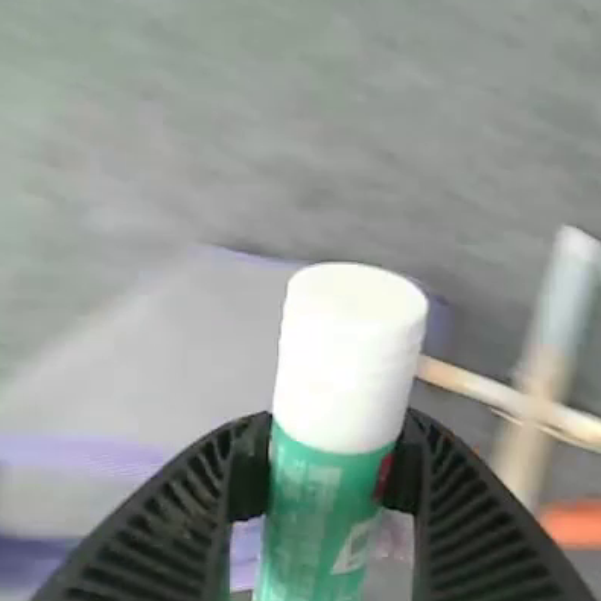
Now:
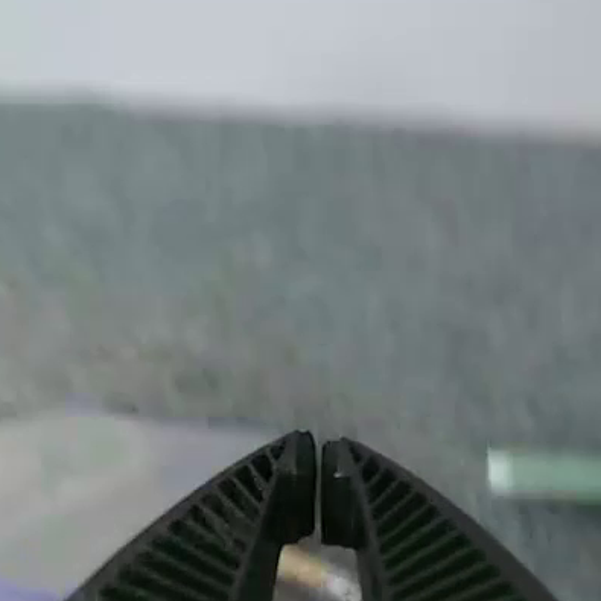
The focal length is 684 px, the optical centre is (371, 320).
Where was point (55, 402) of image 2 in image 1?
[188, 229]
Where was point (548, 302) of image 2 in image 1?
out of view
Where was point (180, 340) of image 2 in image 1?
[291, 157]
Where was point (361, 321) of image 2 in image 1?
[472, 120]
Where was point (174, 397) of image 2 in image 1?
[296, 217]
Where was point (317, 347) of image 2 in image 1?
[428, 153]
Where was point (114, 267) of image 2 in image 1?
[213, 83]
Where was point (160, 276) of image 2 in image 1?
[260, 88]
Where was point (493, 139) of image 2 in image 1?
out of view
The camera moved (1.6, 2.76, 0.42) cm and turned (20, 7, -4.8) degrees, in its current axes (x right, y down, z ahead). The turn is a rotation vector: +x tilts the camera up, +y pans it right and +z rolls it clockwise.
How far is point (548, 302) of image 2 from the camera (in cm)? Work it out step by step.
In image 1: out of view, so can't triangulate
Estimated depth ≈ 37.6 cm
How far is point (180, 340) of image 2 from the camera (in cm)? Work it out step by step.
In image 1: (291, 157)
Lens distortion: small
With the camera's turn undone = (291, 157) rotated by (-20, -7, 4.8) degrees = (211, 389)
Shift in y = 389 − 340 = 49 px
Pixels from centre = 389 − 320 = 69 px
Depth = (focal length × move down − pixels from centre × move ahead) ÷ shift = (684 × 2.76 − 69 × 0.42) ÷ 49 = (1887.84 − 28.98) ÷ 49 = 1858.86 ÷ 49 = 37.9 cm
